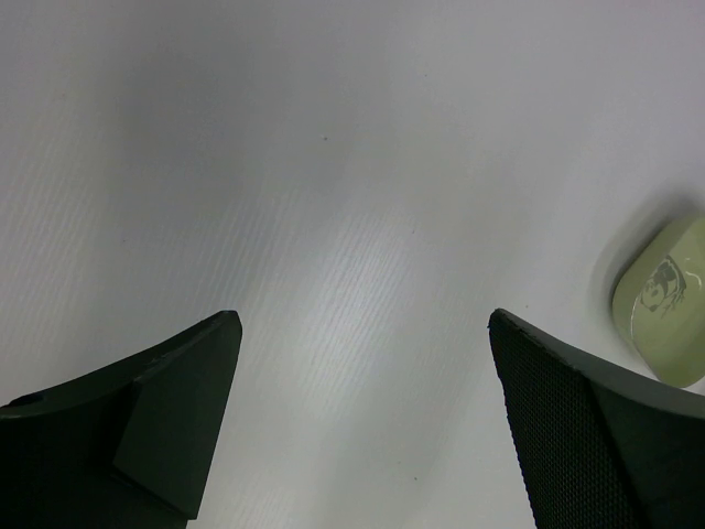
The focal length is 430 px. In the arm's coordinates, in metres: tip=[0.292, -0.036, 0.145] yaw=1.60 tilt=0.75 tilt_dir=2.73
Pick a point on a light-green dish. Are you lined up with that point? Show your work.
Light-green dish: pixel (659, 294)
Going straight down, the gripper lands at: (287, 257)
Error right in the image: about 0.341 m
Error up in the image: about -0.062 m
Image right, in the arm's axes = (cos(yaw), sin(yaw)) = (cos(1.60), sin(1.60)) = (-0.029, 1.000)
Image up, in the arm's axes = (-sin(yaw), cos(yaw)) = (-1.000, -0.029)
Move = error right * image right + error up * image up = 0.341 * (-0.029, 1.000) + (-0.062) * (-1.000, -0.029) = (0.052, 0.343) m
New position = tip + move = (0.292, -0.036) + (0.052, 0.343) = (0.344, 0.307) m
Length of the move = sqrt(0.052^2 + 0.343^2) = 0.347 m
Lined up (within 0.02 m)? 0.347 >= 0.02, so no
